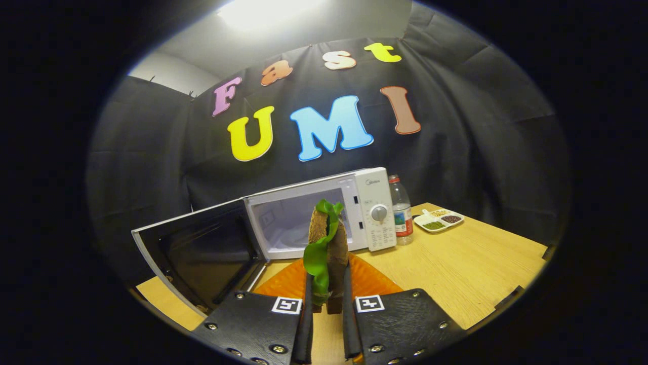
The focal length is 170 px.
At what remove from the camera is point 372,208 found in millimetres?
375

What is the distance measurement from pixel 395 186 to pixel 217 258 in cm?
46.1

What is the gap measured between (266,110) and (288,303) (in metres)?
0.938

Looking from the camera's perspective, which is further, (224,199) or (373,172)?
(224,199)

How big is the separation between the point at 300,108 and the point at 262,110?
22.7 cm

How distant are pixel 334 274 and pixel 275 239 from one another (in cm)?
46.4

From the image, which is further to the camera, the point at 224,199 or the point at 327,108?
the point at 224,199

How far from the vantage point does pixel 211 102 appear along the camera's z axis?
2.685ft

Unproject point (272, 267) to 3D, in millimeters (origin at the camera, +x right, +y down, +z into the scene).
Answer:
(-166, 264, 420)

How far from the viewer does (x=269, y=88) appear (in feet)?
2.490

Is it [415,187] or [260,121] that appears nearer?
[415,187]

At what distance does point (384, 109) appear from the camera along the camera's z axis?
0.662 m

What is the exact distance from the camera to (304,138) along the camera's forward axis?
0.729m

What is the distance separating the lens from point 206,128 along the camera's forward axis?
0.806 meters

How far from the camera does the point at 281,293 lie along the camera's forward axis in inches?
2.95

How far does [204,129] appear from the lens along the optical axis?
31.79 inches

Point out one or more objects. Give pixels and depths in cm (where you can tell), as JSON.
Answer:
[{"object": "white microwave", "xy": [367, 203], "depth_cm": 37.6}, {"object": "clear water bottle", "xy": [401, 210]}, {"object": "orange plate", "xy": [372, 279]}, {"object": "sandwich", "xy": [330, 243]}, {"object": "white divided dish", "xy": [438, 220], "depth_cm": 45.1}, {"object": "wooden table", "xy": [466, 268]}]

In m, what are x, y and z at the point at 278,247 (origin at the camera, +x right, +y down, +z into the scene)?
(-0.160, 0.212, 0.485)
